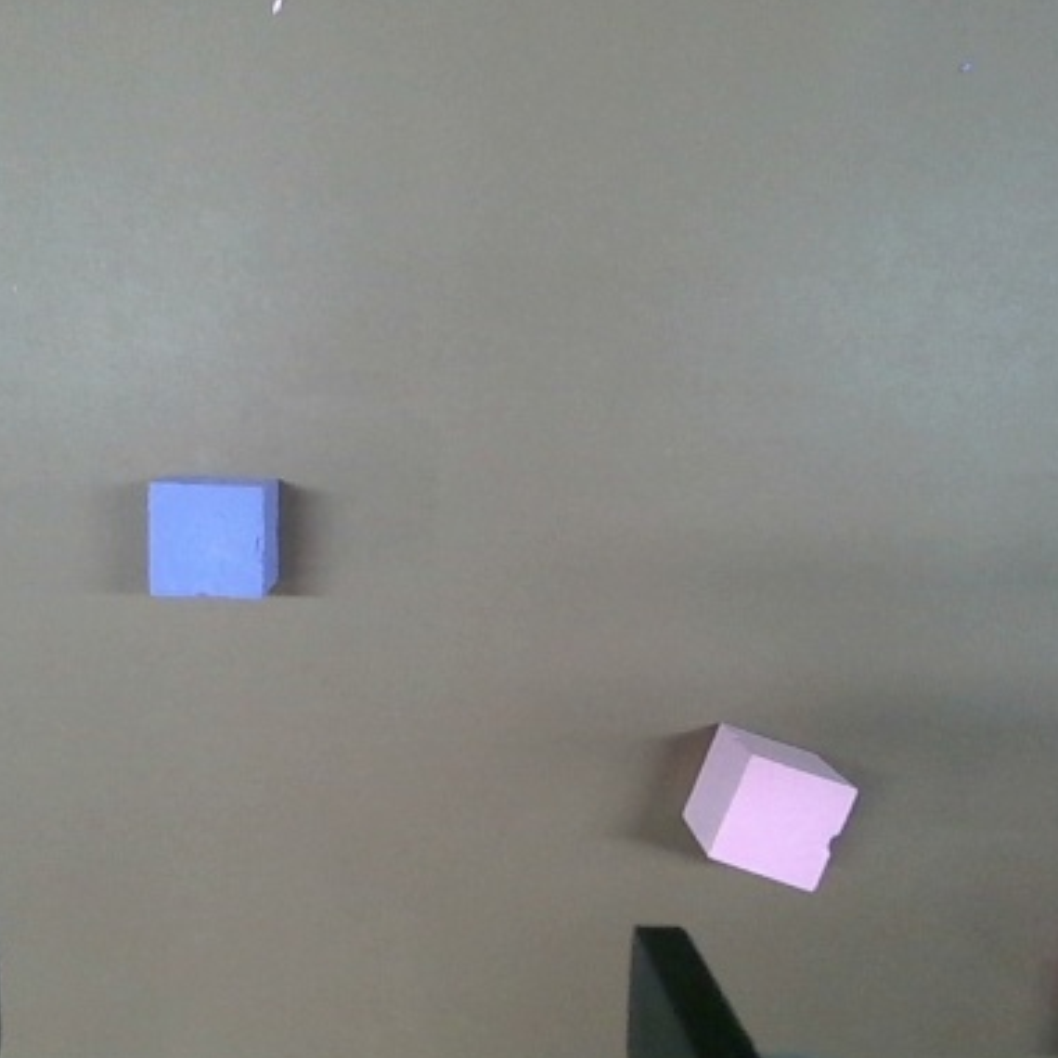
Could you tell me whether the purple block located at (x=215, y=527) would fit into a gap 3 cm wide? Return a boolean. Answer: false
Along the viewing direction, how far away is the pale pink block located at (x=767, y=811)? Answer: about 56.0 cm
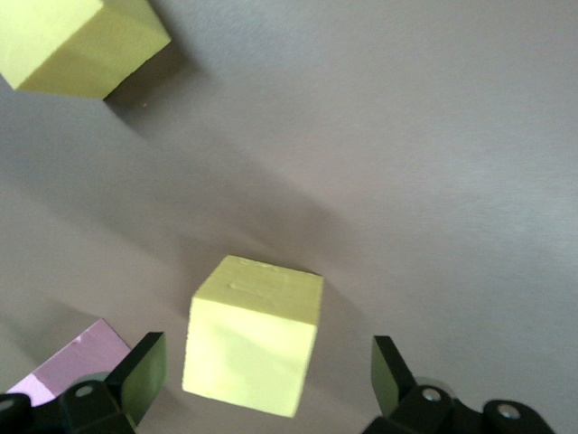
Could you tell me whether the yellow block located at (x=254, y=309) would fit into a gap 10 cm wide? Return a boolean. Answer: true
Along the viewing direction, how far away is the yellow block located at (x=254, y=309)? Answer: about 17.2 cm
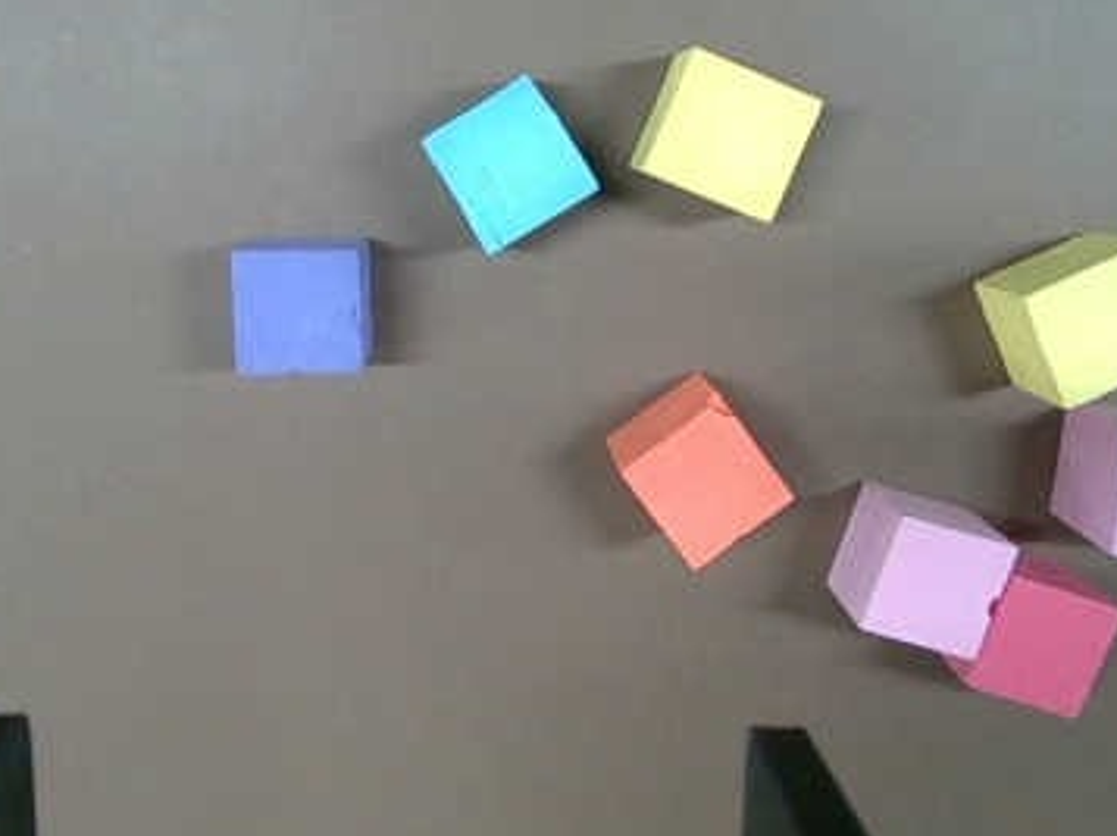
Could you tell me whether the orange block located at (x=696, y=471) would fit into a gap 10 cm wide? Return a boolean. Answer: true
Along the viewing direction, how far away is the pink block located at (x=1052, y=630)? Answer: about 58.4 cm
